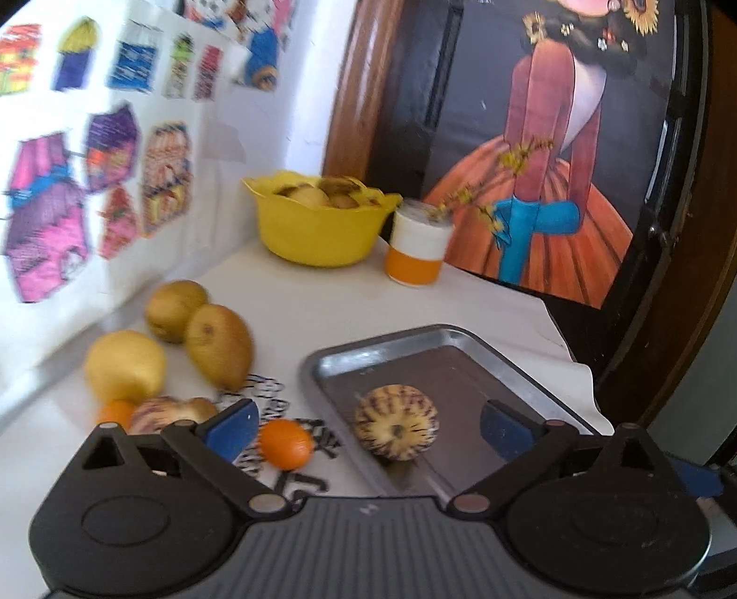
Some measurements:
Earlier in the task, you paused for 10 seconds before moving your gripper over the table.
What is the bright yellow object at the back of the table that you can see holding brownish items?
It is a yellow bowl.
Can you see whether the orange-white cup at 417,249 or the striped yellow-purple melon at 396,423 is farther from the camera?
The orange-white cup sits farther back.
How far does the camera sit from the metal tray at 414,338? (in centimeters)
About 33.8 centimetres from the camera.
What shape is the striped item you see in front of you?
Round, like a ball
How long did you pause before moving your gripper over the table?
I paused for 10 seconds.
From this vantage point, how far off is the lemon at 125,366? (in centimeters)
The depth is 18.0 centimetres.
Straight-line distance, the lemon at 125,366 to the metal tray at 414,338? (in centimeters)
Straight line: 25.5 centimetres.
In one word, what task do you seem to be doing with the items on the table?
Sorting
